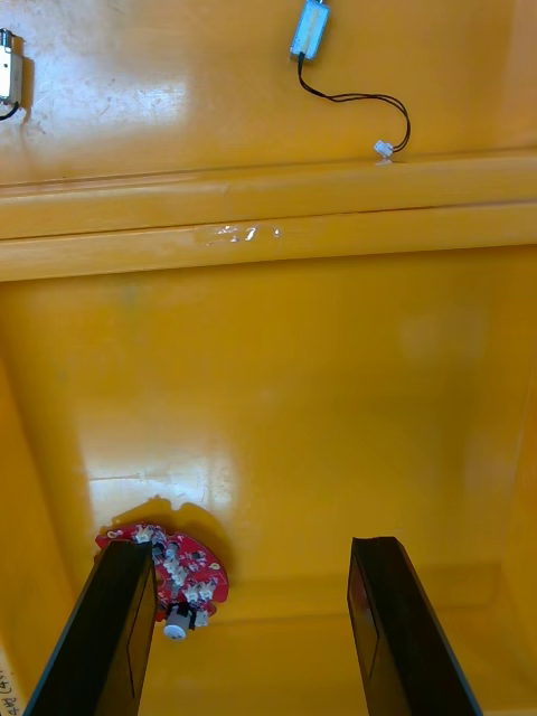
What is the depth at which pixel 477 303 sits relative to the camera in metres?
0.235

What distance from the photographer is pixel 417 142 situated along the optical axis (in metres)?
0.208

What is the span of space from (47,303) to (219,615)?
9.85 inches

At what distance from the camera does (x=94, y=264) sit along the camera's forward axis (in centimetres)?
16.3

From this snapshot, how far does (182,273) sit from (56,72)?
10.6 cm

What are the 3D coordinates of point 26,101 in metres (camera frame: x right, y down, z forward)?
(-0.107, -0.114, 0.201)

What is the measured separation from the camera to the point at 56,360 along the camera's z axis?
9.71 inches

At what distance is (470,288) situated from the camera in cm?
23.2

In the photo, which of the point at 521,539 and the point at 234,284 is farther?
the point at 521,539

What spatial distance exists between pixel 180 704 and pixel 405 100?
0.371 meters

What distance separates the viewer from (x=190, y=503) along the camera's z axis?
0.926 feet

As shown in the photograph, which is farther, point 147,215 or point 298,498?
point 298,498

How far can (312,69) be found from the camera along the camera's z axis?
19.7 cm

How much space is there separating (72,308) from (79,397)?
0.178 feet

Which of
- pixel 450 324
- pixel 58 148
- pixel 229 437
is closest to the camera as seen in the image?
pixel 58 148

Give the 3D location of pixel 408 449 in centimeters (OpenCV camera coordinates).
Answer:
(9.2, 6.2, 26.8)

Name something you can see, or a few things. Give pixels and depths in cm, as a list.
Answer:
- round red circuit board (169, 574): 28.6 cm

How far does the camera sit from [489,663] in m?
0.281
